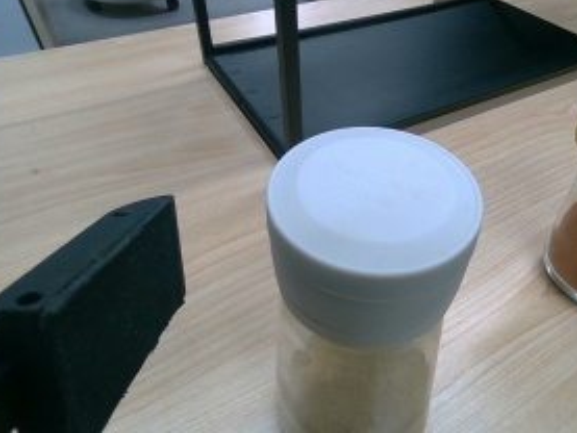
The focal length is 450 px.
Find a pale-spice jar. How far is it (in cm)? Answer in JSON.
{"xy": [373, 277], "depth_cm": 12.0}
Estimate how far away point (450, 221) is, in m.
0.133
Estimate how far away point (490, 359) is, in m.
0.259
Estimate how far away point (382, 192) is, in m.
0.141
